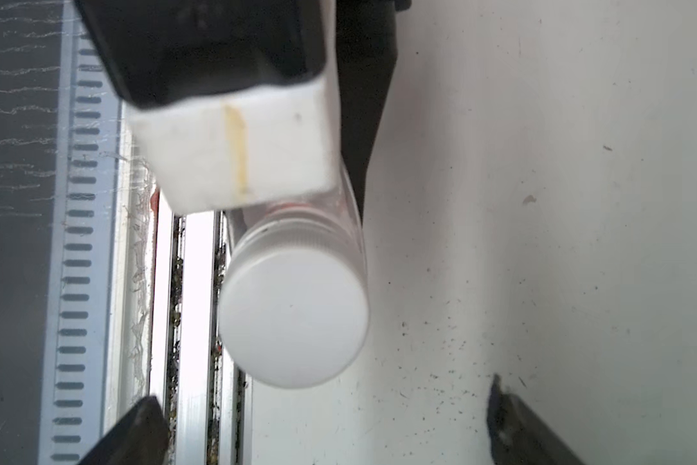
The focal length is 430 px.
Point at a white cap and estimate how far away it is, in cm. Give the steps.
Position in the image: (313, 319)
Edge pixels: (218, 308), (367, 297)
Span in the image = √((367 − 218)² + (308 − 297)²) = 149 px
True span ≈ 3.8 cm
Distance from the camera = focal length × true span / span in the image = 430 × 3.8 / 149 = 11.0 cm
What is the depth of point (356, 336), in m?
0.115
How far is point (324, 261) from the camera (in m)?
0.110
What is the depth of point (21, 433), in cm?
29.2
